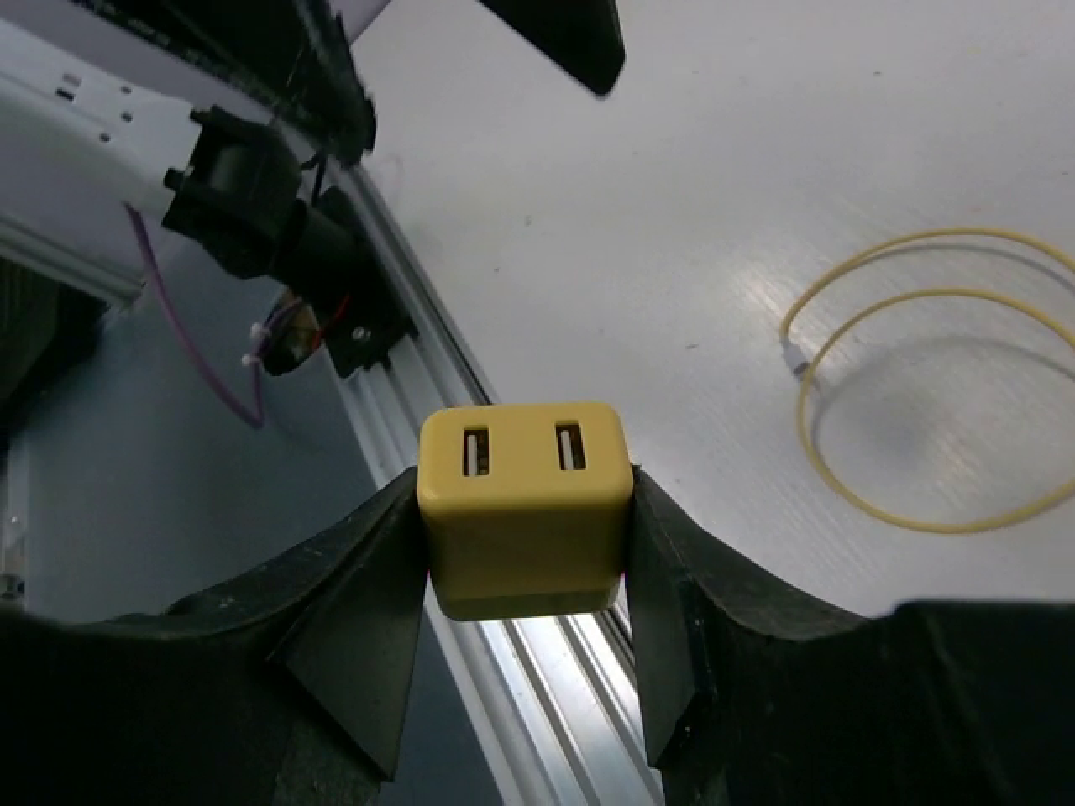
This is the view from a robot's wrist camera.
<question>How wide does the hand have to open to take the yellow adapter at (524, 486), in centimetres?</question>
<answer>roughly 3.8 centimetres</answer>
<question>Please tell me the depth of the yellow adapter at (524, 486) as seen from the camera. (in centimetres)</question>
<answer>Estimated at 12.0 centimetres.</answer>
